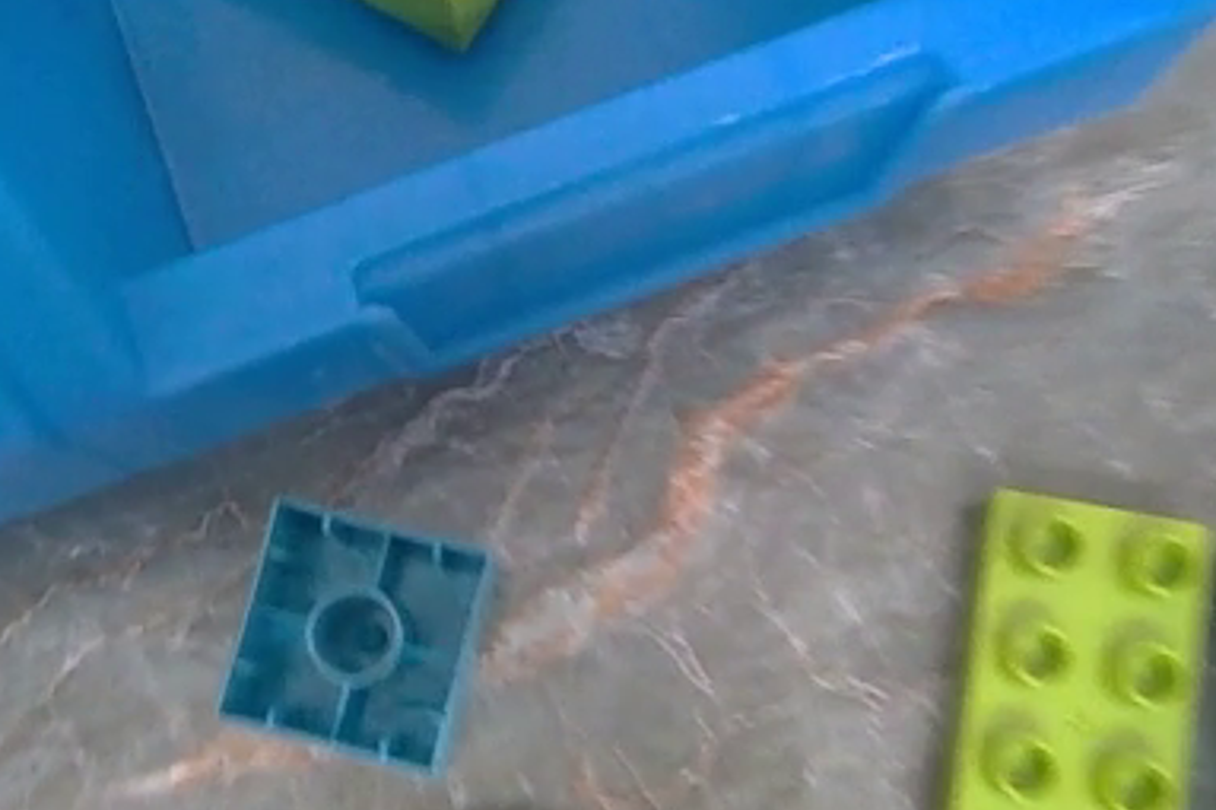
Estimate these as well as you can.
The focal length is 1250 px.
After a horizontal flip (left swapped with right), which half of the image would the yellow-green brick at (1096, 595) be in, right or left?
Left.
If a reach ended at the blue brick at (354, 652) instead of the yellow-green brick at (1096, 595), which way must the arm go to fix it, left or right?
Right.
To get the blue brick at (354, 652) out of the picture by the longest sideways route, do I slide it right or left?
Right.
